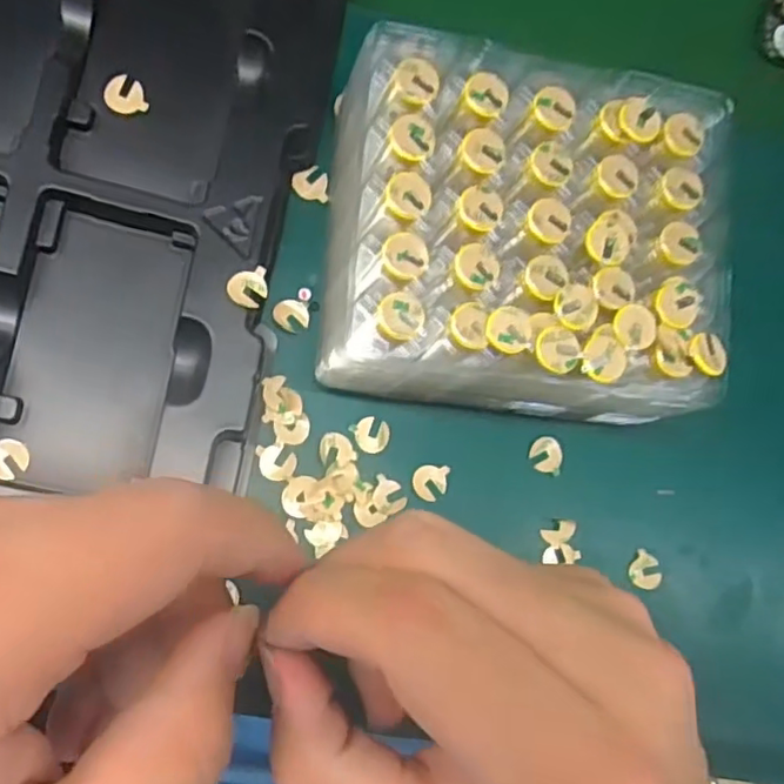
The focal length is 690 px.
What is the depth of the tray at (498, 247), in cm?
32.4
